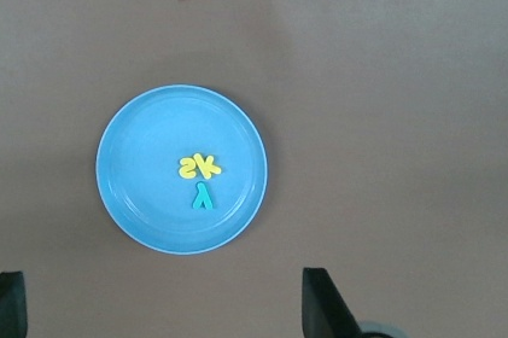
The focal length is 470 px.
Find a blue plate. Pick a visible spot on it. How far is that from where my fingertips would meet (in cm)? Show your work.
Where the fingertips would meet: pixel (166, 278), depth ≈ 16.4 cm
Blue plate: pixel (163, 192), depth ≈ 56.0 cm
Forward = object depth - fingertip depth = 56.0 - 16.4 = 39.6 cm
Right of the fingertips ≈ -2.8 cm
Down from the fingertips ≈ 4.6 cm
Total distance = sqrt(forward^2 + right^2 + down^2) = sqrt(39.6^2 + (-2.8)^2 + 4.6^2) = 40.0 cm
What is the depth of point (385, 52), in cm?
53.2
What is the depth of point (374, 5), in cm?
52.9
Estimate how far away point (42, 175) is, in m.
0.576
